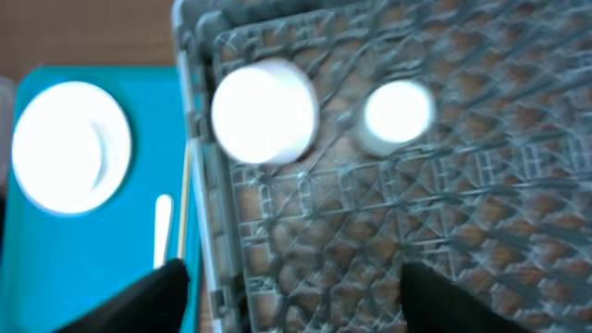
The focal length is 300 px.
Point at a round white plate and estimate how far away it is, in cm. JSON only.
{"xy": [72, 135], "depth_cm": 43.4}
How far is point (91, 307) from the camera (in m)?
0.434
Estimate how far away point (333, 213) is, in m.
0.375
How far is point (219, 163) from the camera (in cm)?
36.2
